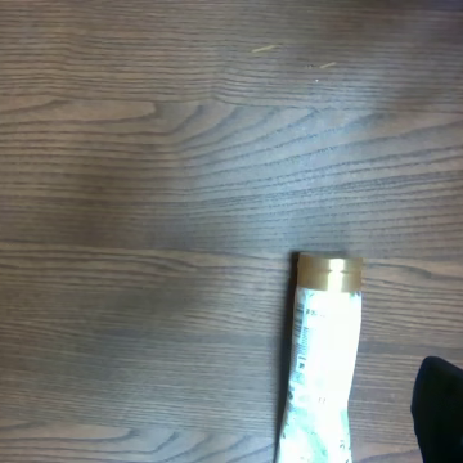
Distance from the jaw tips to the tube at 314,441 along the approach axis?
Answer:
approx. 14.9 centimetres
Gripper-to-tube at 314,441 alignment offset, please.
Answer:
right: 10.1 centimetres and down: 21.7 centimetres
